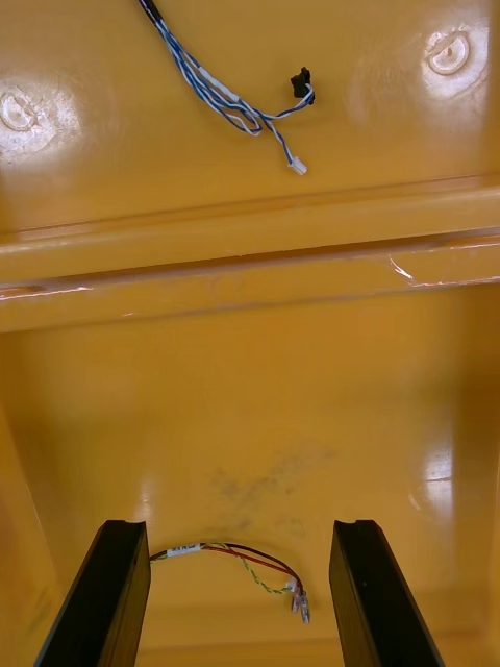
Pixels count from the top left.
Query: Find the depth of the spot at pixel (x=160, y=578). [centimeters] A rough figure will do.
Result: The camera is 28 centimeters from the spot at pixel (x=160, y=578).
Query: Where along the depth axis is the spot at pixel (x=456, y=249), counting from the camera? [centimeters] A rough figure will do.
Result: Approximately 15 centimeters.
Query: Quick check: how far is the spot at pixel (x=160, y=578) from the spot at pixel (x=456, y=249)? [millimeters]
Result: That's roughly 277 millimeters.
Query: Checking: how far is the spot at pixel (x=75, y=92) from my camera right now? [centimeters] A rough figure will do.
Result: I'd say 20 centimeters.
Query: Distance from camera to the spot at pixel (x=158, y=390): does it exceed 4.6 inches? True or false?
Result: true
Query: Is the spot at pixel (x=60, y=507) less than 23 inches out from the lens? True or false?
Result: true
